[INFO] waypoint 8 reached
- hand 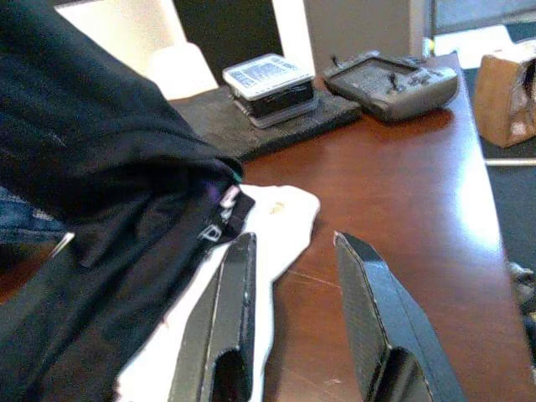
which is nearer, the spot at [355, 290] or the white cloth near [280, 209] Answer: The spot at [355, 290], I think.
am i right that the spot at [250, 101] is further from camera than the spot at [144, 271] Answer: yes
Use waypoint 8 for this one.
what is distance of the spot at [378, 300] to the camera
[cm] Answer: It's about 7.5 centimetres away.
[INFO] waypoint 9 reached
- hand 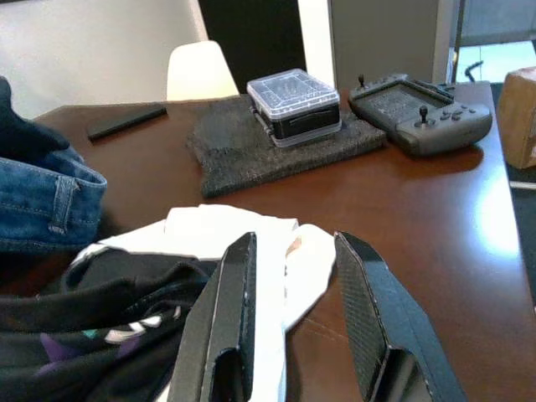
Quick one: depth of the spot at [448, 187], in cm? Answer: Around 32.4 centimetres.
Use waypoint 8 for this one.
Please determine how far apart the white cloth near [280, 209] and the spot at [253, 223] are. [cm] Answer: Estimated: 3.0 centimetres.
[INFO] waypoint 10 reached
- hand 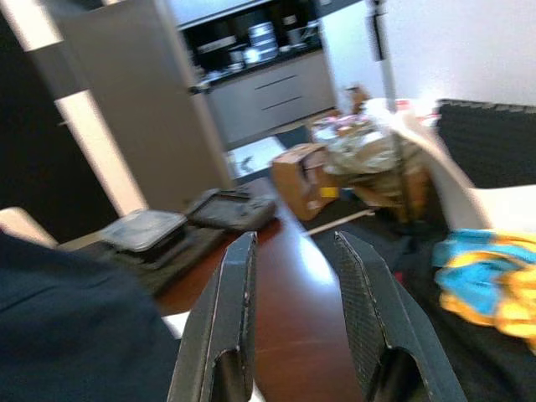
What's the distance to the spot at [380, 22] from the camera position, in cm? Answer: About 109.9 centimetres from the camera.
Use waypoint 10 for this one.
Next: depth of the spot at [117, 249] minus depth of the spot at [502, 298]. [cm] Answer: Something like 22.0 centimetres.
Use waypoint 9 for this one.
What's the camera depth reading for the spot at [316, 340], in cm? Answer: Approximately 22.1 centimetres.
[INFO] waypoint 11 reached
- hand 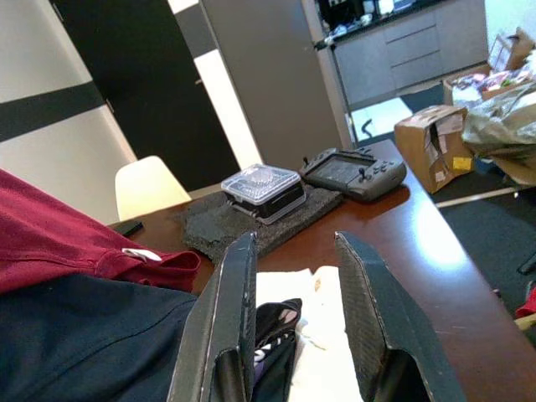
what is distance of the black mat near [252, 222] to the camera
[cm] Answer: 57.4 centimetres or so.
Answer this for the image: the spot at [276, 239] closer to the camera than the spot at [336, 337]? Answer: no
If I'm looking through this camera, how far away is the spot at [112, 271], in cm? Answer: About 33.7 centimetres from the camera.
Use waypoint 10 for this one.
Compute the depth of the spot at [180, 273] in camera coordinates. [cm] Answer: About 54.0 centimetres from the camera.
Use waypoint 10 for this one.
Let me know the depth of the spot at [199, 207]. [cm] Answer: 68.5 centimetres from the camera.
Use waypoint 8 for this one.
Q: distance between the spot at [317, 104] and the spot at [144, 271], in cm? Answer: The distance is about 33.2 centimetres.
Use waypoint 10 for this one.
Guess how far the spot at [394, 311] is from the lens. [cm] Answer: Its depth is about 7.2 centimetres.
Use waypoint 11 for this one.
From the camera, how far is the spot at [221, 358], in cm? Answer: Looks like 6.3 centimetres.
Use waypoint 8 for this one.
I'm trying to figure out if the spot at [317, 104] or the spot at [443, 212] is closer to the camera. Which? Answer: Closer: the spot at [443, 212]
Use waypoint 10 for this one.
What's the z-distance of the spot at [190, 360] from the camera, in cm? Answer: Around 6.5 centimetres.
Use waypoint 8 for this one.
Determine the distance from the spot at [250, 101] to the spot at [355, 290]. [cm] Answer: About 36.8 centimetres.
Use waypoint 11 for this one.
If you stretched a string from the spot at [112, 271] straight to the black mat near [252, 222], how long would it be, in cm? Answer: Best guess: 27.2 centimetres.
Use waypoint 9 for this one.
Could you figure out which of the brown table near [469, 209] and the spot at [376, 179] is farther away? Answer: Farther: the spot at [376, 179]
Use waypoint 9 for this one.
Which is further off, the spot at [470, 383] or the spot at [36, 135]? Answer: That would be the spot at [36, 135].
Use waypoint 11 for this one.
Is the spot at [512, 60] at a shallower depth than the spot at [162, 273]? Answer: no
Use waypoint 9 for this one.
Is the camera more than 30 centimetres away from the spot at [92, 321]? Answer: no
